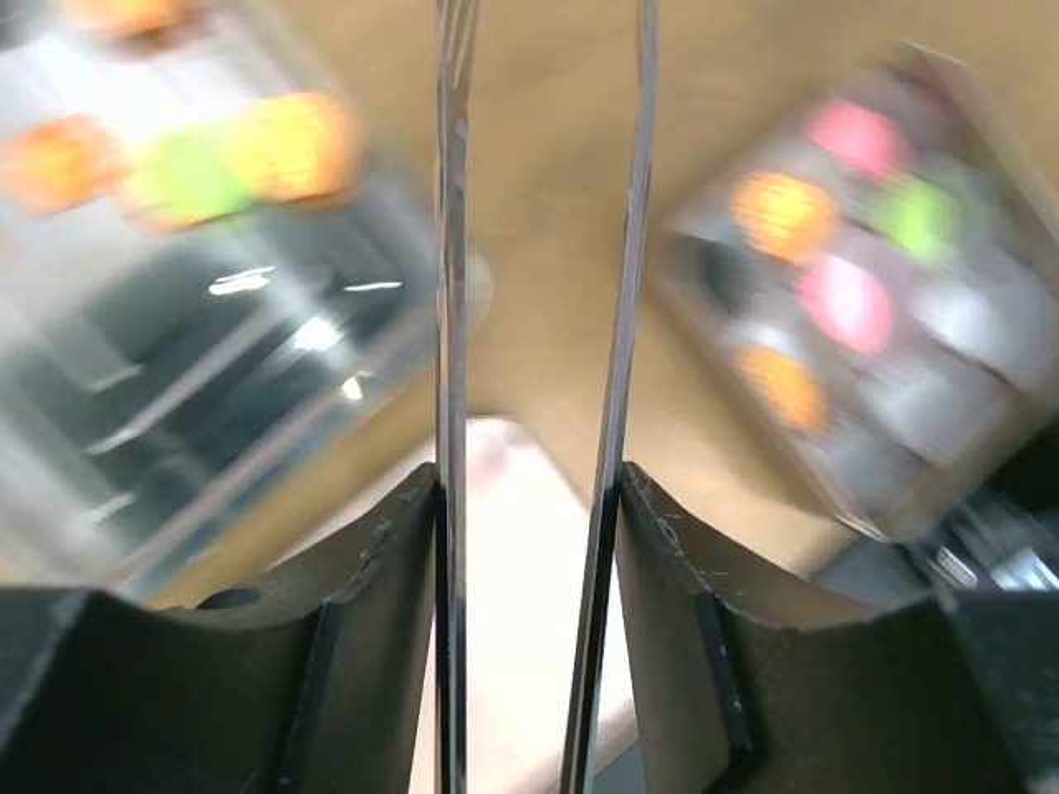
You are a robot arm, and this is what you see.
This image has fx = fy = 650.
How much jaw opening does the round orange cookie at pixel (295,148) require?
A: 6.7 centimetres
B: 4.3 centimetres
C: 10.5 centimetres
A
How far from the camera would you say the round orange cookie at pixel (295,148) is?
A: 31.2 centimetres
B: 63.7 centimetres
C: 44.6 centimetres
A
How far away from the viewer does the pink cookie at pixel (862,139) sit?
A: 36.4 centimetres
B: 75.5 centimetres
A
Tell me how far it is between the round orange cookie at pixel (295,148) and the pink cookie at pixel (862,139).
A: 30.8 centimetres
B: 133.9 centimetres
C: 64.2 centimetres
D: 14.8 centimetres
A
